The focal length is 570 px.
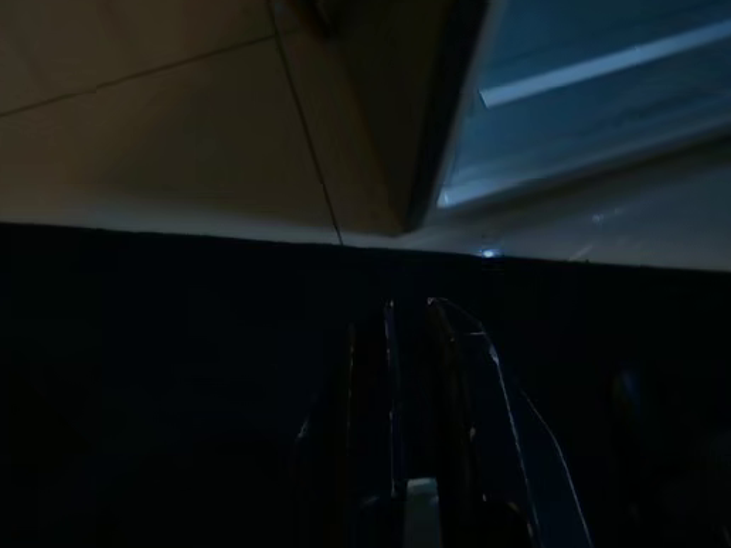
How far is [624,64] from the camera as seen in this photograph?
41.1cm

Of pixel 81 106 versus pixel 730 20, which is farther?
pixel 81 106

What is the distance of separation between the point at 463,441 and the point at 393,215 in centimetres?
62.5

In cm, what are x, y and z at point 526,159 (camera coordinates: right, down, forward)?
(16.8, -11.9, 57.9)

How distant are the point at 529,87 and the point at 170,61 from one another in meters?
0.571

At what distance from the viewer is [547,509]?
0.064 metres

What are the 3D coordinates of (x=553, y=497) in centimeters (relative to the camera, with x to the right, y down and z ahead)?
(2.2, 2.6, 6.5)

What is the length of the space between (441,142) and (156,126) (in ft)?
1.660

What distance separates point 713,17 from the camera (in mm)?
424

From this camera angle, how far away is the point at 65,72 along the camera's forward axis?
0.794 m

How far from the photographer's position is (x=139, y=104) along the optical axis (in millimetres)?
777

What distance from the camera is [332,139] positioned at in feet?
2.409

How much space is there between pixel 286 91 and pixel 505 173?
0.339 meters

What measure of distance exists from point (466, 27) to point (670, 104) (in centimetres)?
39.0

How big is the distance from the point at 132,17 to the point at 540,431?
0.900 metres

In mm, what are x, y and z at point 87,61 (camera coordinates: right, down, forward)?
(-396, -303, 795)

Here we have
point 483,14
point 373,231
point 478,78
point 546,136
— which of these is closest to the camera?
point 483,14

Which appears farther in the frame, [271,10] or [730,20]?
[271,10]

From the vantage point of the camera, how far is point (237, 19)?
2.597ft

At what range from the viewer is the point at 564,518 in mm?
63

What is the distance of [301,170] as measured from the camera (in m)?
0.725

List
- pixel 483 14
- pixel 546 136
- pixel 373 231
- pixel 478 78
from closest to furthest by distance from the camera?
1. pixel 483 14
2. pixel 478 78
3. pixel 546 136
4. pixel 373 231
